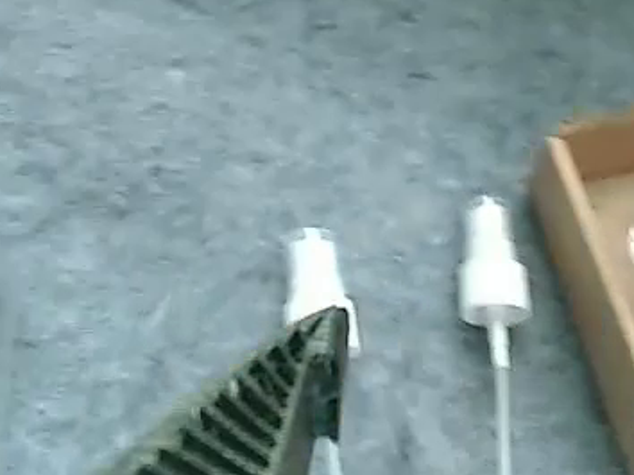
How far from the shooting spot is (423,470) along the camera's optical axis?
26.2 cm

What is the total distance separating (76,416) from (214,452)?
7.14 inches

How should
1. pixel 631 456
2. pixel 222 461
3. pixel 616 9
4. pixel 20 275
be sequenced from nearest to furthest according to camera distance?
pixel 222 461 < pixel 631 456 < pixel 20 275 < pixel 616 9

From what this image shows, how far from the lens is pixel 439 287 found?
0.284 metres

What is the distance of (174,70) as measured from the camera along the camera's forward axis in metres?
0.315

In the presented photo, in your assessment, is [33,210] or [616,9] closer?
[33,210]

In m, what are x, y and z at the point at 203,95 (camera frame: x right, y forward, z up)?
(-0.043, 0.311, 0.054)

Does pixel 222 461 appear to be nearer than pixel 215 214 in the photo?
Yes

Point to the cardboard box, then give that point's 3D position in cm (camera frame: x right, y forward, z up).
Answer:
(602, 267), at (8.9, 24.6, -1.0)

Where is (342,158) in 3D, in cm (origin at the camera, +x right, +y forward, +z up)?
(1.0, 30.3, 2.9)

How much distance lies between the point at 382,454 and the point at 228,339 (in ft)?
0.206

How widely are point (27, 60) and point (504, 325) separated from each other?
0.200 metres

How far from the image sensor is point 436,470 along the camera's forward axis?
26.2 cm

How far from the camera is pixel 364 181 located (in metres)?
0.299

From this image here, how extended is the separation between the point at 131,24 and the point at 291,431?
0.252 m

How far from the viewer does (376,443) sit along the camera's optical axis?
0.265 metres

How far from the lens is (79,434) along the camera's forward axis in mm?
265

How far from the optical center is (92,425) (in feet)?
0.874
